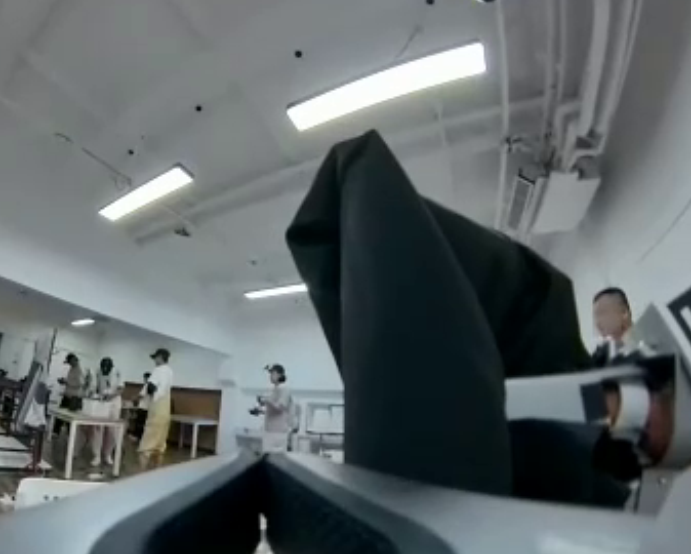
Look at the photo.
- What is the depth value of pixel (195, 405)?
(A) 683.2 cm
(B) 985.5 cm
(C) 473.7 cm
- C
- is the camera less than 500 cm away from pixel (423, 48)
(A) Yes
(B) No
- A
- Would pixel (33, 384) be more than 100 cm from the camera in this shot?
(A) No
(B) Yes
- B
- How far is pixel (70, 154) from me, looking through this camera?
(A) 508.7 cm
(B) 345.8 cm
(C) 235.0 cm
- C
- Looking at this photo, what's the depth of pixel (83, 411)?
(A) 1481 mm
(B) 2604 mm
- B
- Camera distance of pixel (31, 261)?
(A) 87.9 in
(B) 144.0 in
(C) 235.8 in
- A
